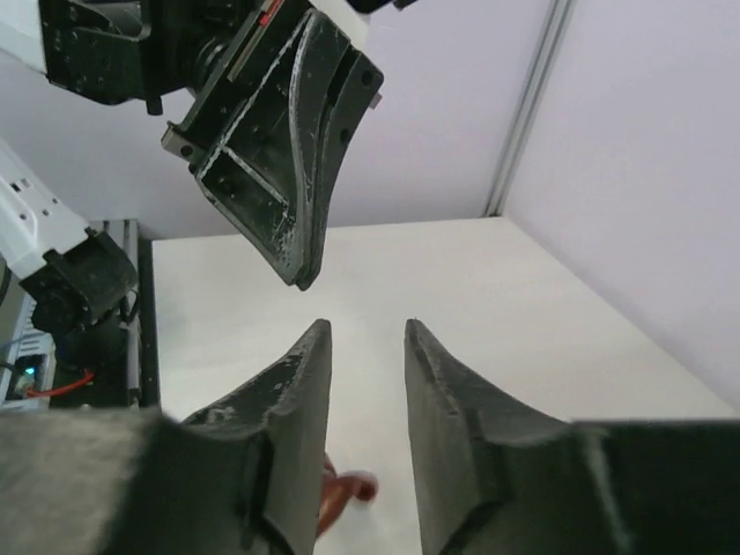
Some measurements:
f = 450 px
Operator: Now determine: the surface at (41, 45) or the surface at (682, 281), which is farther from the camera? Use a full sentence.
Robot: Between the surface at (41, 45) and the surface at (682, 281), the more distant from the lens is the surface at (682, 281).
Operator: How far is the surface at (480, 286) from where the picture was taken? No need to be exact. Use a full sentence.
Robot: The distance between the camera and the surface at (480, 286) comes out to 75 centimeters.
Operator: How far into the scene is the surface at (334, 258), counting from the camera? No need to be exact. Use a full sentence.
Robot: The camera sees the surface at (334, 258) at a depth of 75 centimeters.
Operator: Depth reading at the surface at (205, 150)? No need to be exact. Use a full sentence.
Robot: From where the picture was taken, the surface at (205, 150) is about 22 centimeters away.
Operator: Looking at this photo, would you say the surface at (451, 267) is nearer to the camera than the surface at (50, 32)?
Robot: no
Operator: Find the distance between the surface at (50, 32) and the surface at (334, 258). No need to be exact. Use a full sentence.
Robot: The straight-line distance between the surface at (50, 32) and the surface at (334, 258) is 51 centimeters.
